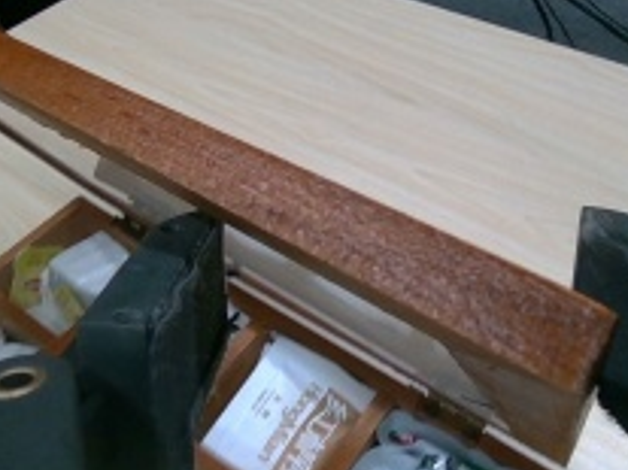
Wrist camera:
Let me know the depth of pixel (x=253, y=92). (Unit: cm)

Approximately 47.0 centimetres.

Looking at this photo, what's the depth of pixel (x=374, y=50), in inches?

Approximately 19.3 inches.

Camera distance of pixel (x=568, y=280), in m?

Approximately 0.341 metres.

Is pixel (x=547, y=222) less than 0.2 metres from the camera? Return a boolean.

False

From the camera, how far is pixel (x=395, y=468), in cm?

Approximately 24.1 centimetres.

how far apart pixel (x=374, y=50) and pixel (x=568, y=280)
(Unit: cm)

Approximately 23.9 centimetres.

